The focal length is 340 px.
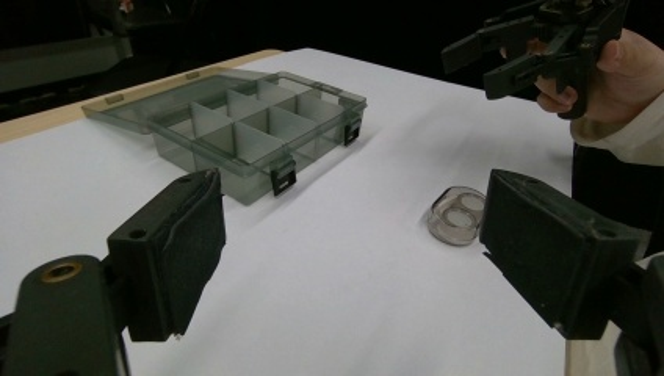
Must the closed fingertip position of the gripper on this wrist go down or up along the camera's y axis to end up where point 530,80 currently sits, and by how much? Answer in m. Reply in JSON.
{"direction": "up", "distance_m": 0.087}

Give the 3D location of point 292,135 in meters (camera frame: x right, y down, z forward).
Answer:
(-0.041, -0.054, 0.351)

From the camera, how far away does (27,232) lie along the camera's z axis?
245 millimetres

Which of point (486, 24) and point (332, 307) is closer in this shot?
point (332, 307)

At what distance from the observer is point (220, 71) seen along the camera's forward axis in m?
0.53

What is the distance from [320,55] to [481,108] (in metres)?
0.33

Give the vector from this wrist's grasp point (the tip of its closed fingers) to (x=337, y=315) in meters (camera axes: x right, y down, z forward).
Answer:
(-0.007, 0.078, 0.101)

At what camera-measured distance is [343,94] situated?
404mm

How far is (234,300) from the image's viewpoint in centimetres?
21.6

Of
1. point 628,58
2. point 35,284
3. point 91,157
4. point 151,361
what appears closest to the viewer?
point 35,284

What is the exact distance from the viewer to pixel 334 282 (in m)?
0.23

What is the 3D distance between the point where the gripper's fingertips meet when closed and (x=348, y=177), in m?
0.23

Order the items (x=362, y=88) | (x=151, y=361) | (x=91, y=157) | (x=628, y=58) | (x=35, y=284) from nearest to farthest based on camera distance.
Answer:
(x=35, y=284) < (x=151, y=361) < (x=628, y=58) < (x=91, y=157) < (x=362, y=88)

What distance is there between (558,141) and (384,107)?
0.24 m

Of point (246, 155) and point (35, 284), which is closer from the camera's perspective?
point (35, 284)

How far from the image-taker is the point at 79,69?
1.54m

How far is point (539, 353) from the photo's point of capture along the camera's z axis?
0.20 meters

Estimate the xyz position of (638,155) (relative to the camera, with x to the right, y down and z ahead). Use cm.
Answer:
(28.0, -3.0, 30.8)

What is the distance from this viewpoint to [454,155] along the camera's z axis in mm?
394

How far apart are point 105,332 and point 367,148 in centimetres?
35.3

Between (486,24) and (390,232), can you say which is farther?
(486,24)

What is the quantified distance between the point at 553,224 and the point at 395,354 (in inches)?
5.85

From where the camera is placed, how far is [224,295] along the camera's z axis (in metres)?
0.22

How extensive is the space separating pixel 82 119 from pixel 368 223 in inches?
13.83

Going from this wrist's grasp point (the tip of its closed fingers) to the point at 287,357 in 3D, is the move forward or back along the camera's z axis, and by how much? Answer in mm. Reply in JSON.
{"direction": "forward", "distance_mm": 77}

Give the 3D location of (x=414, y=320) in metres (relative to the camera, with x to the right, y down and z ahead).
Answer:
(0.052, 0.084, 0.215)

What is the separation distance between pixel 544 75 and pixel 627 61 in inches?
2.75
